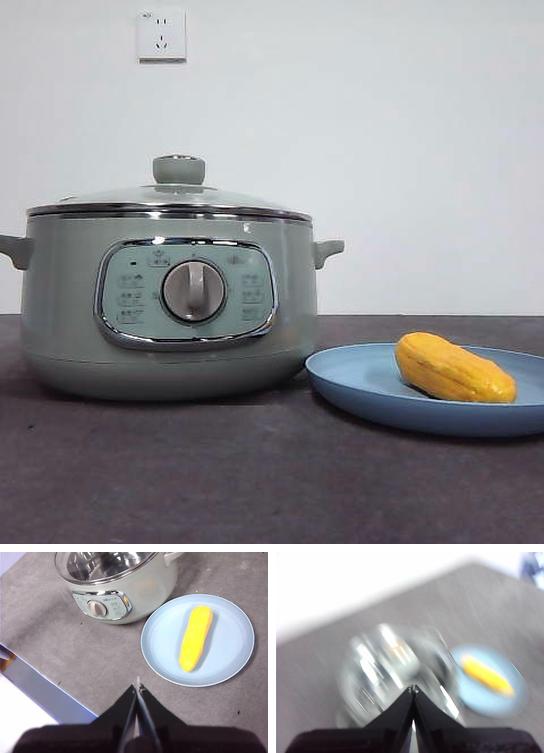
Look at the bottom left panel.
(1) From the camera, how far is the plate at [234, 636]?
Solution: 35.1 cm
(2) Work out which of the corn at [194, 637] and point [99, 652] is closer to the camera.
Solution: The corn at [194, 637]
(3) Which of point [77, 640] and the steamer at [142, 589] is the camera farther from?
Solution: Point [77, 640]
